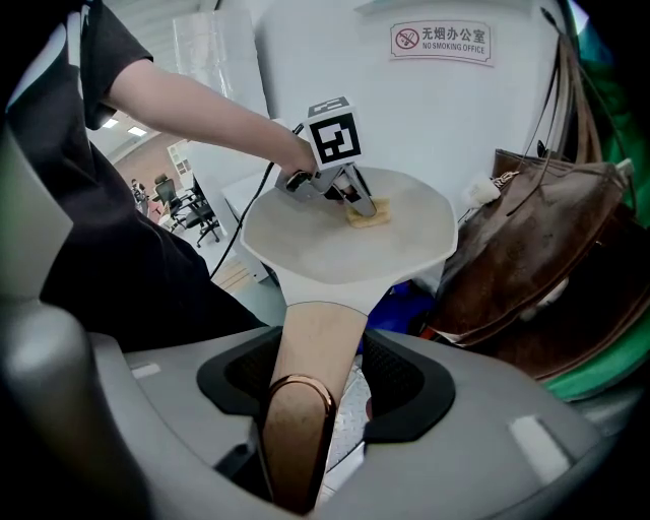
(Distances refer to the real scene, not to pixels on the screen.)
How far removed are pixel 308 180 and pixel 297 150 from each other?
43mm

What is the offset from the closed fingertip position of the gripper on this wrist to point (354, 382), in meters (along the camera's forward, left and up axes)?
(0.377, -0.118, -0.439)

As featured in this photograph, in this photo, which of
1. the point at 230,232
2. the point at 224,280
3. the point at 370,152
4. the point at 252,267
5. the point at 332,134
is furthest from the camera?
the point at 224,280

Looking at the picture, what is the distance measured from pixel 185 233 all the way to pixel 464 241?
325.9cm

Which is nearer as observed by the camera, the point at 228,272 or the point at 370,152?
the point at 370,152

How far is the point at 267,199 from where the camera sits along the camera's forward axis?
24.1 cm

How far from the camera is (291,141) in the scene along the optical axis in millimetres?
173

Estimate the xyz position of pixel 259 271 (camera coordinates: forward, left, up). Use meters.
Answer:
(1.186, 0.543, -0.138)

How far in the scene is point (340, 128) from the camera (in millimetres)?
136

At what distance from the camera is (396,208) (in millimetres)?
280

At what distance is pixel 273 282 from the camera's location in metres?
1.26

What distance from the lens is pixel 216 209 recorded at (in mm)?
623

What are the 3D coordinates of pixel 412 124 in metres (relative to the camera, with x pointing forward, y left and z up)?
(0.302, -0.231, 0.348)

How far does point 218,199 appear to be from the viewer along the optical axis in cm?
60.7

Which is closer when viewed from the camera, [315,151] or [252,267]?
[315,151]

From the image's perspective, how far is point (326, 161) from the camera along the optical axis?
165 millimetres

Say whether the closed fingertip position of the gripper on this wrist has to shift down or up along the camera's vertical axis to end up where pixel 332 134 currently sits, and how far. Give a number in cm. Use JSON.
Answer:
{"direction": "up", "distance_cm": 18.4}

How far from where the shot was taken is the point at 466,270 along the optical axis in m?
0.17

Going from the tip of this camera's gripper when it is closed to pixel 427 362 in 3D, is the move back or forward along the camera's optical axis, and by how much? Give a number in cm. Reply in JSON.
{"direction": "back", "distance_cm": 5.1}

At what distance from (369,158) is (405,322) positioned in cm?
60.4

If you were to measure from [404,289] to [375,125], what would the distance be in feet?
1.96

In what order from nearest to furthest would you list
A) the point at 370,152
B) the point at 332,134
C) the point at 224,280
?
1. the point at 332,134
2. the point at 370,152
3. the point at 224,280

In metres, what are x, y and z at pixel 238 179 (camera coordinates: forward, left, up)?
(0.623, 0.415, 0.357)

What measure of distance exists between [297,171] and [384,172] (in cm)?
19.5

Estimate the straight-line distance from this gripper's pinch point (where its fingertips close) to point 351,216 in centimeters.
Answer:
22.2

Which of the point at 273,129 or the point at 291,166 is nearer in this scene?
the point at 273,129

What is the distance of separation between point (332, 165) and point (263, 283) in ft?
4.22
